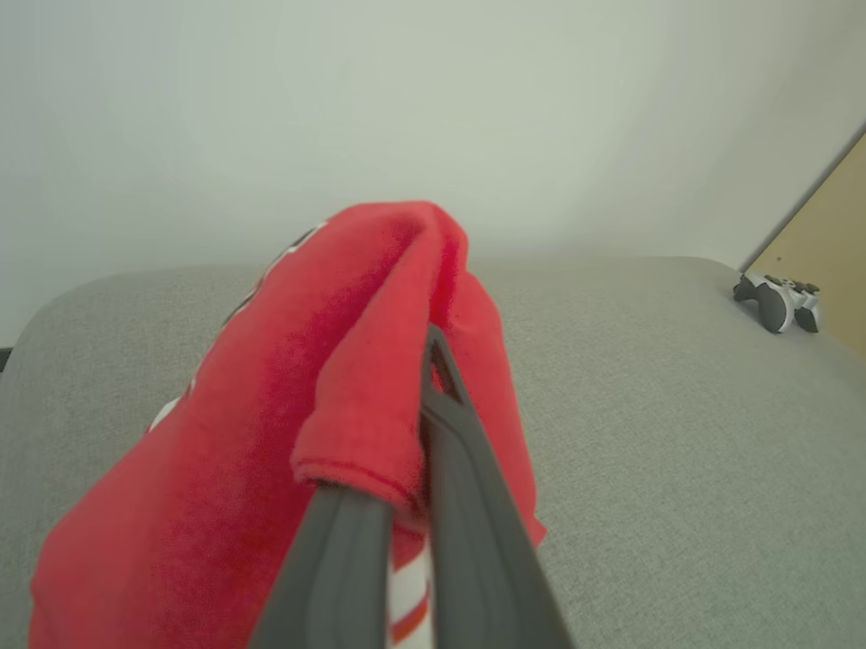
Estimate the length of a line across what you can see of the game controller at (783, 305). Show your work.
True span ≈ 11.5 cm
Edges: (733, 299), (818, 310)
Span in pixels = √((818 - 733)² + (310 - 299)²) = 86 px
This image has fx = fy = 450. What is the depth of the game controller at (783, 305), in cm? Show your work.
Distance from the camera = focal length × true span / span in pixels = 450 × 11.5 / 86 = 60.2 cm
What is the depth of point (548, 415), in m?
0.38
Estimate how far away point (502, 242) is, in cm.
76.4
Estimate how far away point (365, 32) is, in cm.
50.3
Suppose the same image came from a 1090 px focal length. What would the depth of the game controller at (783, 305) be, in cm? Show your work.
Distance from the camera = focal length × true span / span in pixels = 1090 × 11.5 / 86 = 145.8 cm
